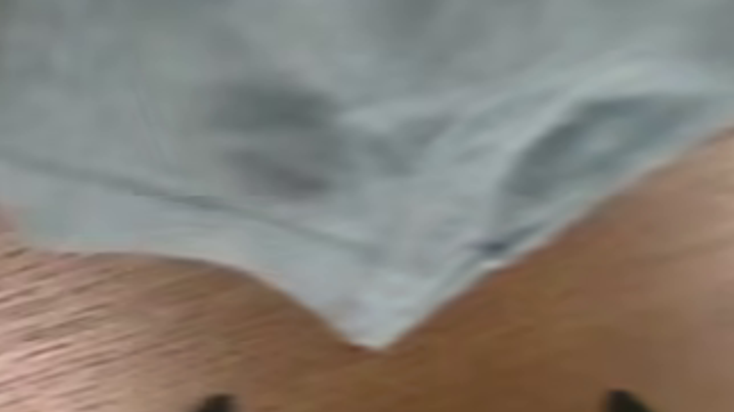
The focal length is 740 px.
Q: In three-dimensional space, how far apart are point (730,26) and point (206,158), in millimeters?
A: 94 millimeters
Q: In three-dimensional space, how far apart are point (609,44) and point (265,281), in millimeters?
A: 77 millimeters
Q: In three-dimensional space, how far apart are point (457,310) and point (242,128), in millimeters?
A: 56 millimeters
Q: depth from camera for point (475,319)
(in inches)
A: 5.9 inches
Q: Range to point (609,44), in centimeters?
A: 12.3 centimeters
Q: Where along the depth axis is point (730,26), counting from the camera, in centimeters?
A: 12.2 centimeters
